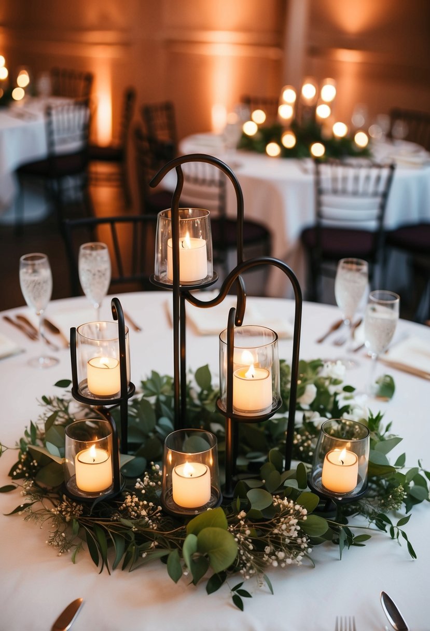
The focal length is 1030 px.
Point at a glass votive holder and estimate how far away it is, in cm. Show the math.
Position in the image: (251, 371)
Edges: (250, 326), (251, 416)
Apparent size = √((251 - 250)² + (416 - 326)²) = 90 px
Real size ≈ 10.5 cm
Distance = focal length × real size / apparent size = 1030 × 10.5 / 90 = 120.2 cm
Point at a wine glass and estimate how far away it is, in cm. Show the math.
Position in the image: (37, 294)
Edges: (33, 252), (43, 367)
Apparent size = √((43 - 33)² + (367 - 252)²) = 115 px
Real size ≈ 18.0 cm
Distance = focal length × real size / apparent size = 1030 × 18.0 / 115 = 161.2 cm
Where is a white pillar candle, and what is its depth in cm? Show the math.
Position in the image: (251, 391)
Edges: (251, 364), (252, 415)
Apparent size = √((252 - 251)² + (415 - 364)²) = 51 px
Real size ≈ 5.9 cm
Distance = focal length × real size / apparent size = 1030 × 5.9 / 51 = 119.2 cm
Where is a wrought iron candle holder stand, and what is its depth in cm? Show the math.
Position in the image: (233, 320)
Edges: (190, 155), (231, 496)
Apparent size = √((231 - 190)² + (496 - 155)²) = 343 px
Real size ≈ 40.1 cm
Distance = focal length × real size / apparent size = 1030 × 40.1 / 343 = 120.4 cm
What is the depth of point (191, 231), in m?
1.23
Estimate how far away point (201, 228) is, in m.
1.23
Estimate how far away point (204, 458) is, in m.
1.15
